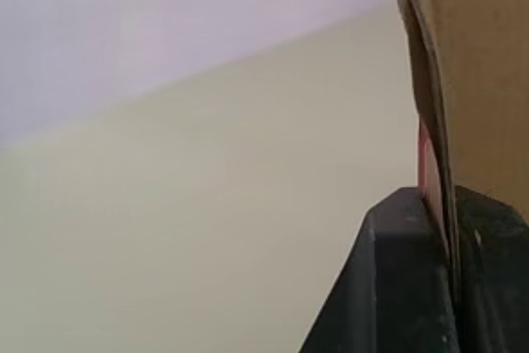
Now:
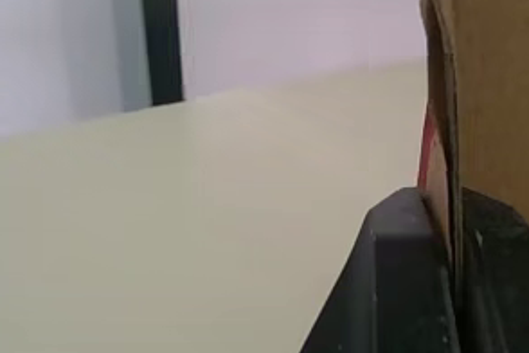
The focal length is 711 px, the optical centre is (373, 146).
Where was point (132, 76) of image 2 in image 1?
out of view
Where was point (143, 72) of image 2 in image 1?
out of view
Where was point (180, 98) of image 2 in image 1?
out of view
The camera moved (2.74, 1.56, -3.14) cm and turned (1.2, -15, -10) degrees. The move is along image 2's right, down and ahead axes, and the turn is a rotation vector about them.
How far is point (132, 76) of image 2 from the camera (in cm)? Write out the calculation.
In image 1: out of view, so can't triangulate
Estimated depth ≈ 72.7 cm
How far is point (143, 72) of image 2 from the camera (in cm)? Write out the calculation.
In image 1: out of view, so can't triangulate
Estimated depth ≈ 73.3 cm
